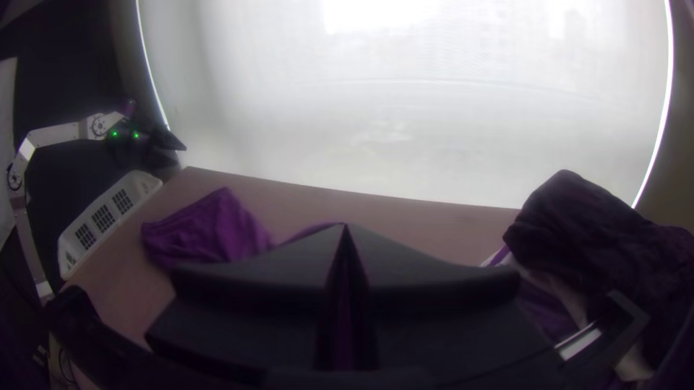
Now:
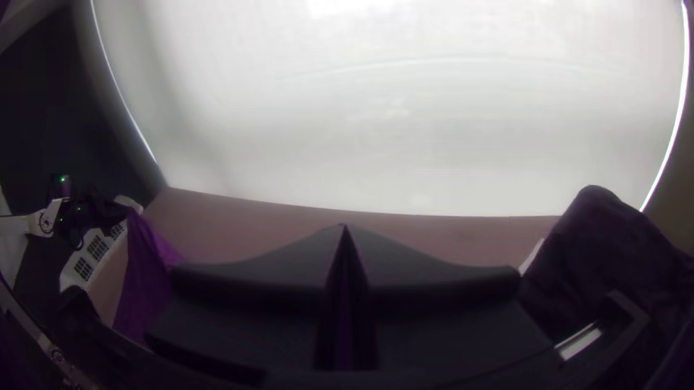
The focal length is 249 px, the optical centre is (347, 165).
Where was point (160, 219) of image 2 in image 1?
[184, 191]
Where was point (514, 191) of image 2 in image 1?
[508, 193]
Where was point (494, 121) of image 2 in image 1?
[494, 132]
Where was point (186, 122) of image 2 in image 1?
[221, 106]
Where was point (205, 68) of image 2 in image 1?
[253, 60]
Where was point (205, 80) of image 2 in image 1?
[251, 70]
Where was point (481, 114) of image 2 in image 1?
[485, 125]
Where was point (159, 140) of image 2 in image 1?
[185, 121]
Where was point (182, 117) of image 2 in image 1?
[218, 101]
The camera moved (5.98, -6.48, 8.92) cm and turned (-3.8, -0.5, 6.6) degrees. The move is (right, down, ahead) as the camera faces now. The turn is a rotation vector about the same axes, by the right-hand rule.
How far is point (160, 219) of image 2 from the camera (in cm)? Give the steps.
Match in image 1: (184, 191)
Lens distortion: too large to triangulate
Estimated depth ≈ 55.2 cm
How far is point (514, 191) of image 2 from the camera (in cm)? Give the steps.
Match in image 1: (508, 193)
Lens distortion: too large to triangulate
Estimated depth ≈ 43.1 cm
